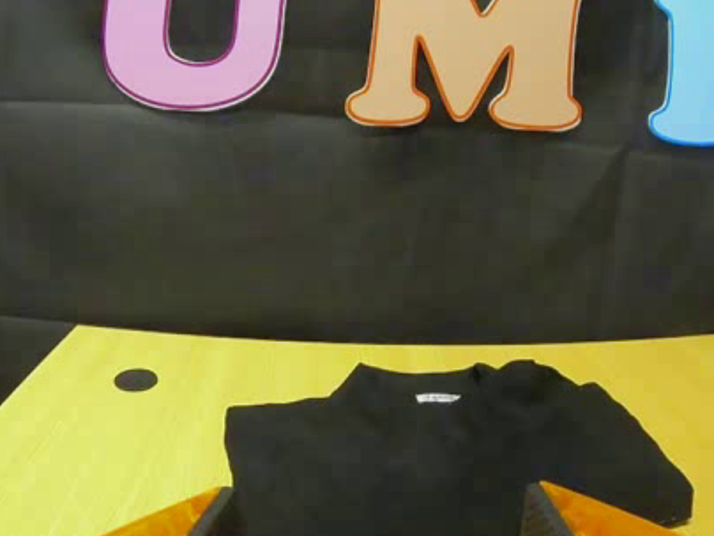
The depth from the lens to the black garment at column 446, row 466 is 49 cm.
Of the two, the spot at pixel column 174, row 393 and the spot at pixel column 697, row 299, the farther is the spot at pixel column 697, row 299.
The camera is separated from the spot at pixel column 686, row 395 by 60 cm.
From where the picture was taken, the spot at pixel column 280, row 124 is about 75 cm away.
